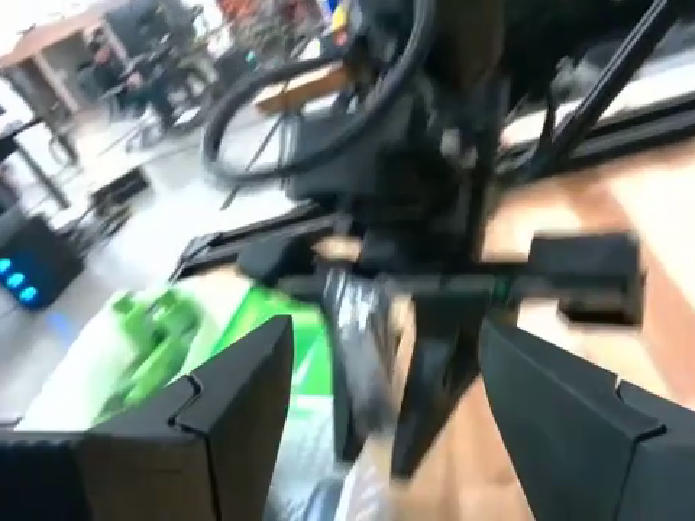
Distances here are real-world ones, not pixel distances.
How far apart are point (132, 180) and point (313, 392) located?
176.19 inches

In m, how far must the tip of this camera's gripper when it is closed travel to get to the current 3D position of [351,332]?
0.088

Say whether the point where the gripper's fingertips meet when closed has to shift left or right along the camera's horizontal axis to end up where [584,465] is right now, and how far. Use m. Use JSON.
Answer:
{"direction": "right", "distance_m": 0.025}

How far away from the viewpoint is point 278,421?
9.2cm

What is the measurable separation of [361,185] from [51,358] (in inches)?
112.68

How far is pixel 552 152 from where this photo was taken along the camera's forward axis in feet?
1.705

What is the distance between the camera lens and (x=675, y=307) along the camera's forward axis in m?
0.337

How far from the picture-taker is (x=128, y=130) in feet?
14.688

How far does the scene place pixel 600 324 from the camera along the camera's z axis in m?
0.195

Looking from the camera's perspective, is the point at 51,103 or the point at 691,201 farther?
the point at 51,103

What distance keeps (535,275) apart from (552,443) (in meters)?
0.107

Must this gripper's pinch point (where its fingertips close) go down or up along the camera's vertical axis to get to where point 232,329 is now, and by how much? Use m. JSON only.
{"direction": "down", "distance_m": 0.045}

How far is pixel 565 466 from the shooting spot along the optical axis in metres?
0.073

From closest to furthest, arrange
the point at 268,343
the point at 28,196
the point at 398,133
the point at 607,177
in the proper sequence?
1. the point at 268,343
2. the point at 398,133
3. the point at 607,177
4. the point at 28,196

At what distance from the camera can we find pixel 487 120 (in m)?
0.220

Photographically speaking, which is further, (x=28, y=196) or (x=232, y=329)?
(x=28, y=196)

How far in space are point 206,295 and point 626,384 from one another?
0.590 m

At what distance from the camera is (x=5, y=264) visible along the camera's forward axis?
314.3 cm

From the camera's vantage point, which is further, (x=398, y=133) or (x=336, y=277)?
(x=336, y=277)

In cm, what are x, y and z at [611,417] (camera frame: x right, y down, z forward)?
(3.6, 2.1, 6.3)

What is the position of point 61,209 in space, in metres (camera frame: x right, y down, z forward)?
(-2.486, -0.446, 4.042)

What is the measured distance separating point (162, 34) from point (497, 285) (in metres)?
4.710

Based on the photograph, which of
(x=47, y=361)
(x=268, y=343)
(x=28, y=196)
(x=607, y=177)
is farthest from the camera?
(x=28, y=196)

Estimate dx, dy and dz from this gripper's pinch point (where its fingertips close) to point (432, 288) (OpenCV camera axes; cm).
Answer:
(2.4, -0.9, 7.8)

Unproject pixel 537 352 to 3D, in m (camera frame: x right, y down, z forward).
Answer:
(0.035, 0.017, 0.085)

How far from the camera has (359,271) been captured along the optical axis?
0.693ft

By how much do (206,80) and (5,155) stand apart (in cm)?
174.0
